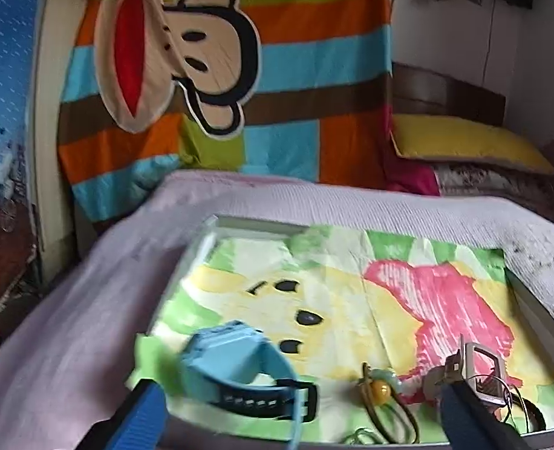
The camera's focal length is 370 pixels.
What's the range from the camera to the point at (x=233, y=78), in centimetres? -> The z-distance from the camera to the point at (x=233, y=78) is 138.6 cm.
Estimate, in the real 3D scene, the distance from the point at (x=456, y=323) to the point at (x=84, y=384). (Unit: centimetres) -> Going straight from the point at (x=456, y=323) to the point at (x=84, y=384) covers 31.6 cm.
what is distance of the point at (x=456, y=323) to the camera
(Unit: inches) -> The camera sees the point at (x=456, y=323) at a depth of 12.4 in.
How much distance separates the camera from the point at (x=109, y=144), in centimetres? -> From the lens, the point at (x=109, y=144) is about 117.3 cm away.
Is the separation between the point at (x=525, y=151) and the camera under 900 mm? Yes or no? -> No
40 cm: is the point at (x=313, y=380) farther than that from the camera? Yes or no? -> No
